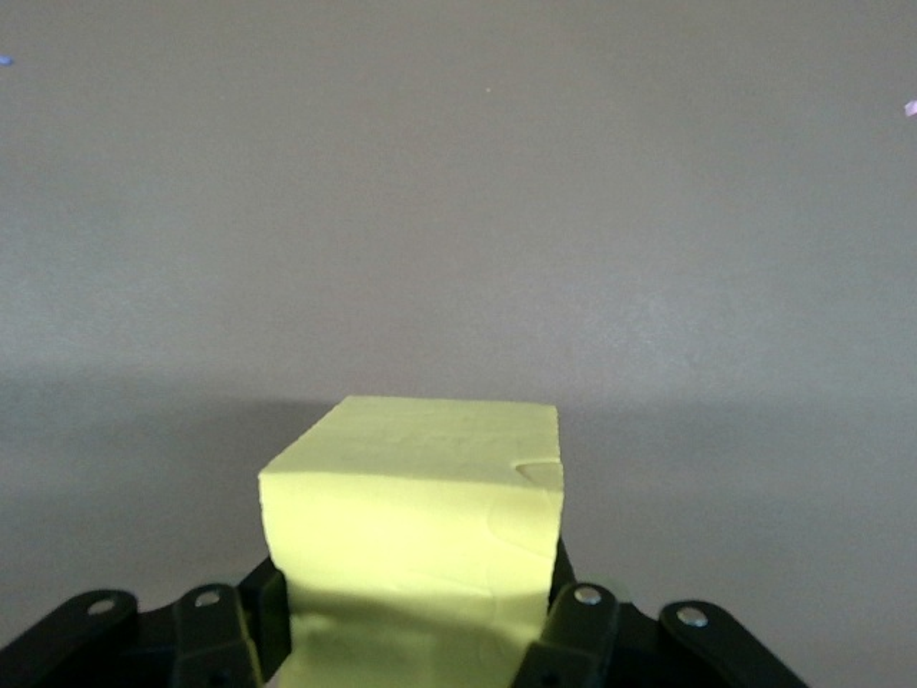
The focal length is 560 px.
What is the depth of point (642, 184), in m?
0.292
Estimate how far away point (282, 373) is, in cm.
26.0
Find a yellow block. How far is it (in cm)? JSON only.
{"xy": [411, 509], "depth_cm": 11.0}
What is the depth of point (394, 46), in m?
0.272
